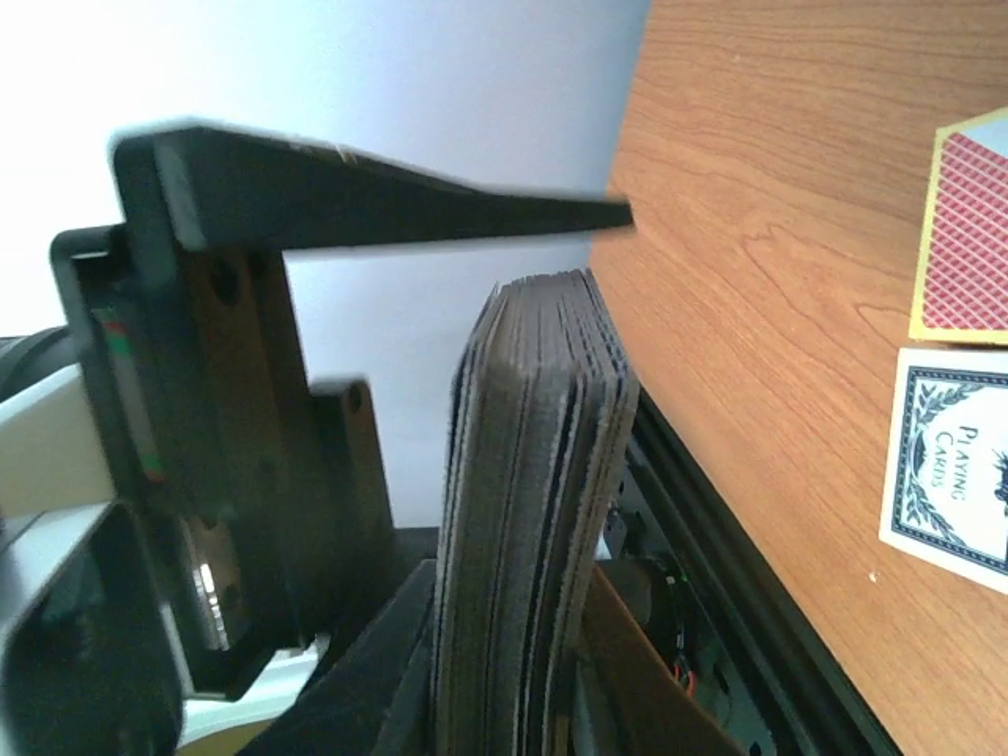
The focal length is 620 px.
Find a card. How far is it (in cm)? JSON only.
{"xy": [947, 471], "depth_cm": 17.8}
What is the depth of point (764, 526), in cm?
28.6
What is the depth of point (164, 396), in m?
0.097
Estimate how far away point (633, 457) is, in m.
0.423
